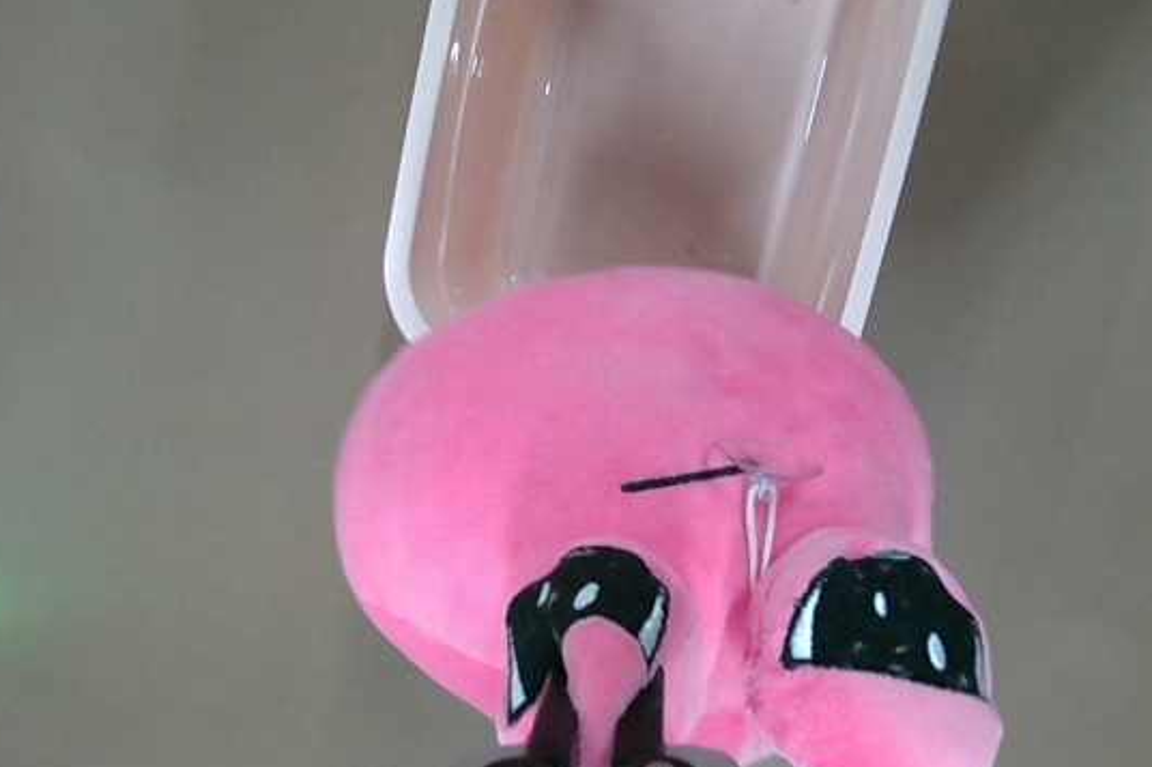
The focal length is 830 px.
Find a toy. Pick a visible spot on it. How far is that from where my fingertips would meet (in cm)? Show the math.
Where the fingertips would meet: at (605, 710), depth ≈ 16.4 cm
Toy: at (628, 473), depth ≈ 20.3 cm
Forward = object depth - fingertip depth = 20.3 - 16.4 = 3.9 cm
Right of the fingertips ≈ 0.3 cm
Down from the fingertips ≈ -4.4 cm
Total distance = √(forward² + right² + down²) = √(3.9² + 0.3² + (-4.4)²) = 5.9 cm
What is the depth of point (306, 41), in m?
0.500
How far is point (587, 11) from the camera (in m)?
0.495
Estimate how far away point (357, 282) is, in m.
0.524
